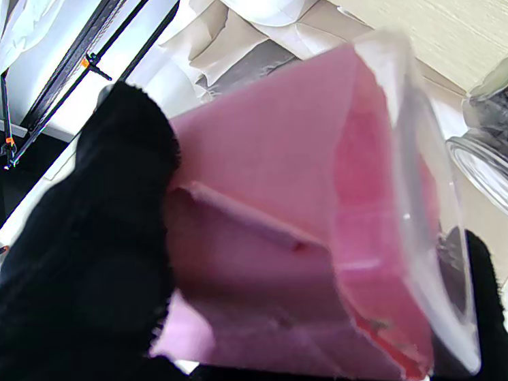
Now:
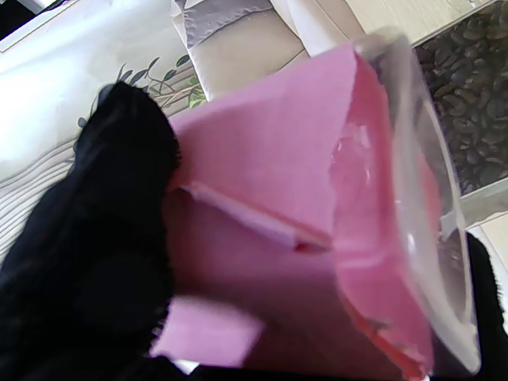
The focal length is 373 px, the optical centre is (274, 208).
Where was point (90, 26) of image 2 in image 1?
hidden
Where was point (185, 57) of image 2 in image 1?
hidden
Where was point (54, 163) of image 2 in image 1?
hidden
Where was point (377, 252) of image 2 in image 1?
moved
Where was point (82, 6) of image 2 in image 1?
hidden
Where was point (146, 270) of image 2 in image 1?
on the gripper
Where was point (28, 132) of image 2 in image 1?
hidden
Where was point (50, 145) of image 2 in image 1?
hidden
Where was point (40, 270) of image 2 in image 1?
on the gripper
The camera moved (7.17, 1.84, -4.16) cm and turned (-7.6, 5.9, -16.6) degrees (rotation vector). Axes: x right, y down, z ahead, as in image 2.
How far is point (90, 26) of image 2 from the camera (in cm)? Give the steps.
In image 1: hidden, so can't triangulate
Depth ≈ 101.1 cm
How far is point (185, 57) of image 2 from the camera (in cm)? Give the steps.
In image 1: hidden, so can't triangulate
Depth ≈ 77.9 cm
